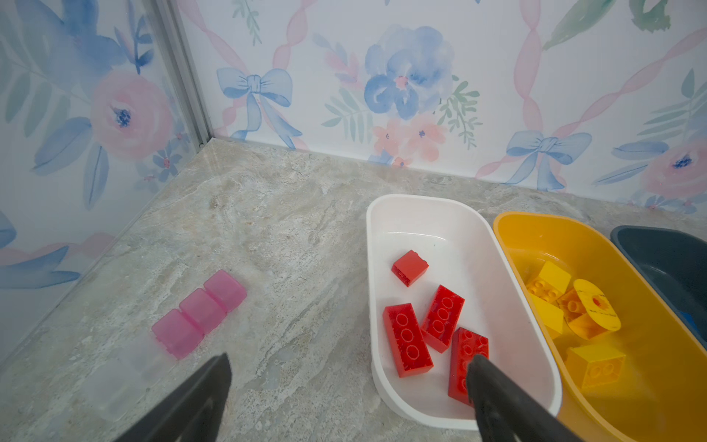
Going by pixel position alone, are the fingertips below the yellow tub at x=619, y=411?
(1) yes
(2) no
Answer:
2
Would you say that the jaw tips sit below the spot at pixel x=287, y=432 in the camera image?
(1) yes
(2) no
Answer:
2
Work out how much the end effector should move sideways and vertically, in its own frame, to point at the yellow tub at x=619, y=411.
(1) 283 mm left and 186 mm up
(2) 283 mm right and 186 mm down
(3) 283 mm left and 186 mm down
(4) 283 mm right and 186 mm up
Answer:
2
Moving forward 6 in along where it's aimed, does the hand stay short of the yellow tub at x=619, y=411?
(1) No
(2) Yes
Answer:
1
